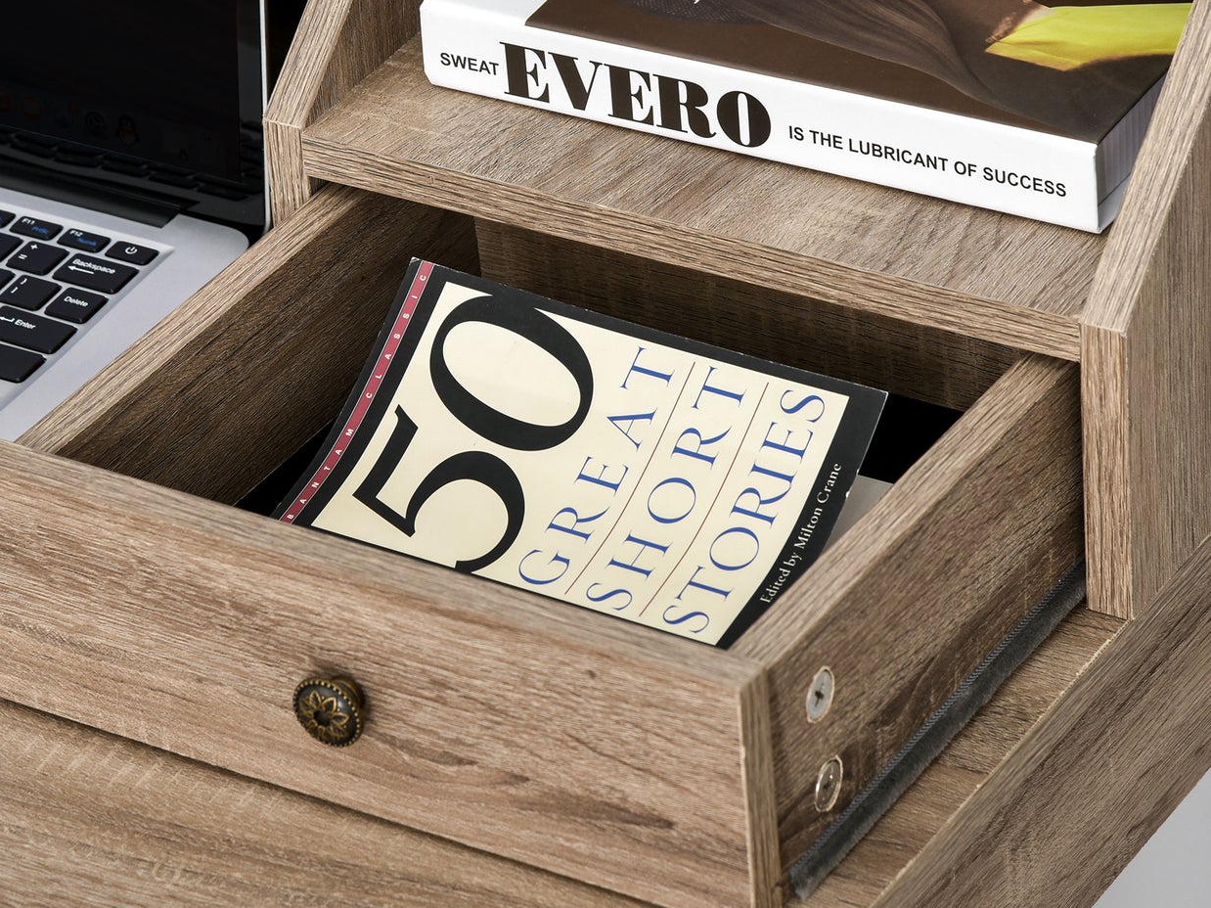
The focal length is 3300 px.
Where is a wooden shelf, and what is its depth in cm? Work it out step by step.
Position in the image: (711, 207)
Opposite edges: (309, 128), (1084, 297)
Size in pixels = sqrt((1084 - 309)^2 + (297 - 128)^2) = 793 px
Physical size: about 24.7 cm
Distance = focal length * physical size / size in pixels = 3300 * 24.7 / 793 = 102.8 cm
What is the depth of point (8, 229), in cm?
117.9
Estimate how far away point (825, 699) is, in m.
0.911
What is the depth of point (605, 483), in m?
1.024
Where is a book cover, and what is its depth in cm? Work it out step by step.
Position in the image: (587, 456)
Opposite edges: (340, 418), (867, 499)
Size in pixels = sqrt((867 - 340)^2 + (499 - 418)^2) = 533 px
Physical size: about 16.5 cm
Distance = focal length * physical size / size in pixels = 3300 * 16.5 / 533 = 102.2 cm
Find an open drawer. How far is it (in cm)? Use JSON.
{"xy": [496, 656], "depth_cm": 90.8}
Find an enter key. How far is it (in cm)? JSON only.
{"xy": [26, 331], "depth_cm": 112.7}
